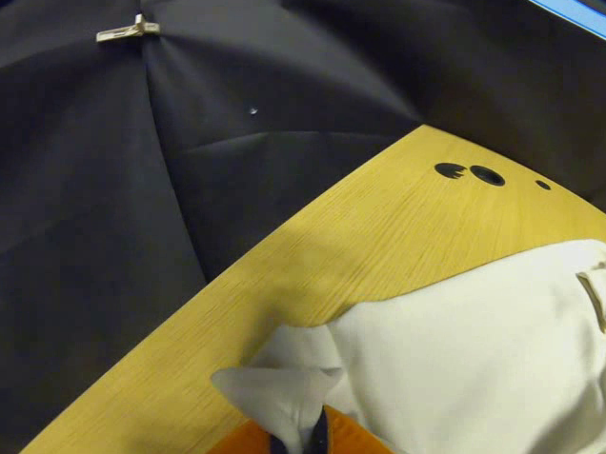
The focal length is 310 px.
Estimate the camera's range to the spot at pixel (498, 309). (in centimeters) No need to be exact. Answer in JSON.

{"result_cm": 19}

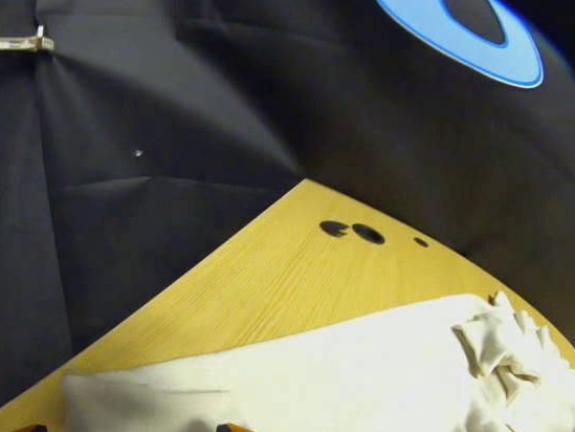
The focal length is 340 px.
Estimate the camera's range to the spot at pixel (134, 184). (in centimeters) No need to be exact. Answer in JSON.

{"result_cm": 53}

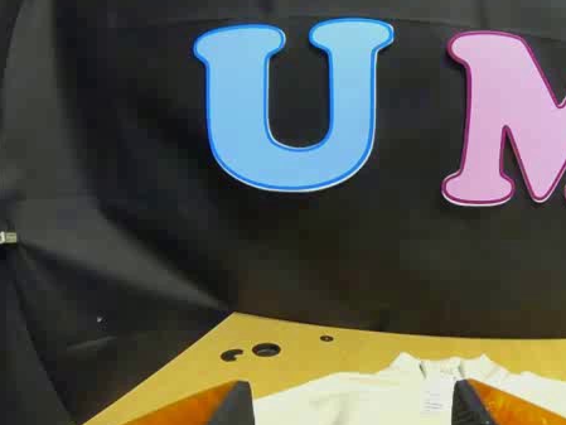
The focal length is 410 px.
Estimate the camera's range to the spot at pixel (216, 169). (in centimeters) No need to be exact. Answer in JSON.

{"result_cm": 75}

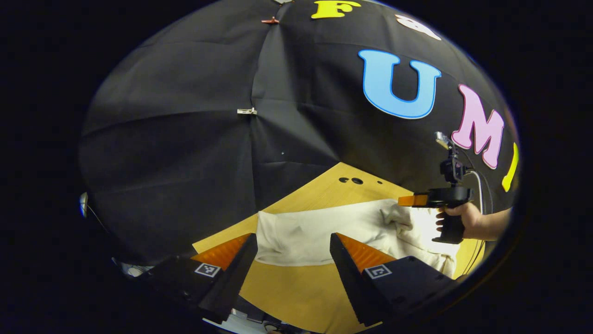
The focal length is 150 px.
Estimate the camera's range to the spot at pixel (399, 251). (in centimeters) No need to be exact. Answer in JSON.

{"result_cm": 25}

